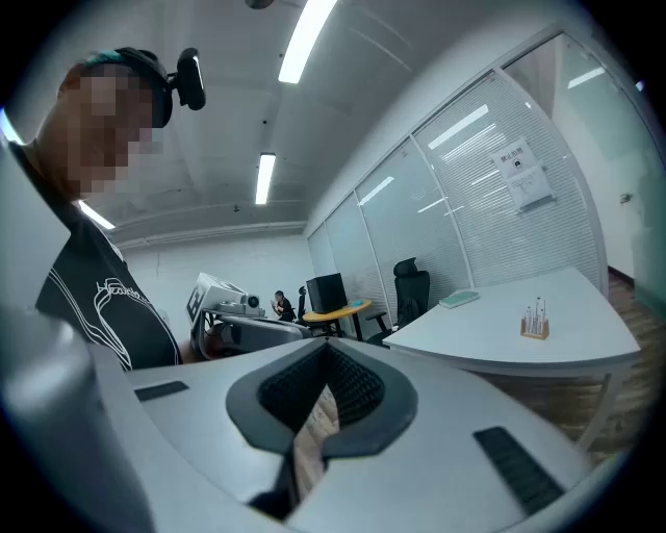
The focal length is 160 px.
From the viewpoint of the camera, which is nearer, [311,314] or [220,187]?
[311,314]

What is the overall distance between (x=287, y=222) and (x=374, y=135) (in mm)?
2633

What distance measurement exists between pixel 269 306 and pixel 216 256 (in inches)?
65.33

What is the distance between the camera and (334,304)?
6.855ft

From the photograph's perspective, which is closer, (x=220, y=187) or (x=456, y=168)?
(x=456, y=168)

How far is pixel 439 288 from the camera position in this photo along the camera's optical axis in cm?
139.3

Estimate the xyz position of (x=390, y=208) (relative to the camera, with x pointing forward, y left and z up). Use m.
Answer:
(1.772, -0.717, 0.671)

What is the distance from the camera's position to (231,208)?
3.433 meters

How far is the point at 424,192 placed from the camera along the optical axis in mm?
1370

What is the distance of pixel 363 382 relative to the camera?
0.074 metres

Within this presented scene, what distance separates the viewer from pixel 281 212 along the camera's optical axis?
402.6 cm

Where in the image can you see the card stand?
[535, 326]

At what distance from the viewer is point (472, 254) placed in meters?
1.073

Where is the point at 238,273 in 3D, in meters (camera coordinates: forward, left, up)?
(3.251, 2.093, -0.206)

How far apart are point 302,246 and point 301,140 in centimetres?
247.7

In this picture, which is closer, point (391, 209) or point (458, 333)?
point (458, 333)

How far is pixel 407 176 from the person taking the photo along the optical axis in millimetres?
1484

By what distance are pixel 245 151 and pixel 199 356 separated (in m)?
3.174
